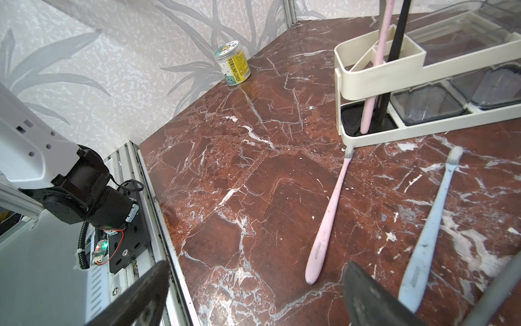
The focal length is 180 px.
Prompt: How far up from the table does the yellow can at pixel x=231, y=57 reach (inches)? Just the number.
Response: 3.4

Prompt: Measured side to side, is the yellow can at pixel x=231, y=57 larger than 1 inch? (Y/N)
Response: Y.

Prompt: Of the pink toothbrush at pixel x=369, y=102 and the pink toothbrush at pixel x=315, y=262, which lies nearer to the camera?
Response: pink toothbrush at pixel x=315, y=262

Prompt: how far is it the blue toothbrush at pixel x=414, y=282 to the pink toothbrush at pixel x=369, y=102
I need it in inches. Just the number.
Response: 7.3

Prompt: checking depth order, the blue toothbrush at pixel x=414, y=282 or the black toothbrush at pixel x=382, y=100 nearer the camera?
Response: blue toothbrush

